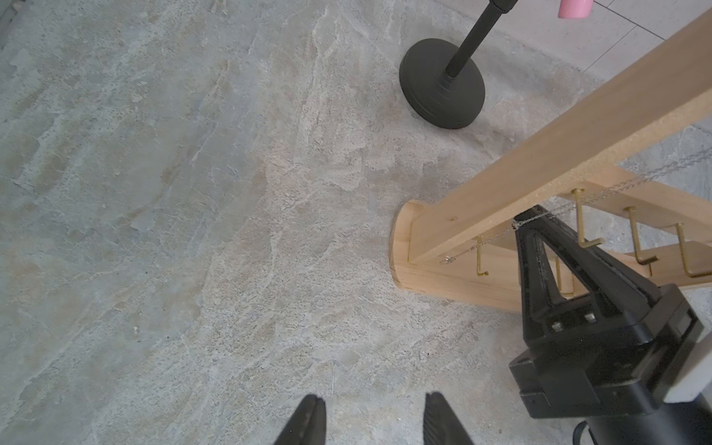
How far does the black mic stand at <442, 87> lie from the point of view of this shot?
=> 36.9 cm
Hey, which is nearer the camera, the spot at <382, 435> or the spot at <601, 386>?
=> the spot at <601, 386>
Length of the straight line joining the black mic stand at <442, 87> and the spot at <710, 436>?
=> 34.1 cm
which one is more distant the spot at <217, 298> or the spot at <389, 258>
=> the spot at <389, 258>
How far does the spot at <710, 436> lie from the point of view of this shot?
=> 14.8 cm
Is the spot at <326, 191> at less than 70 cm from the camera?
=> yes
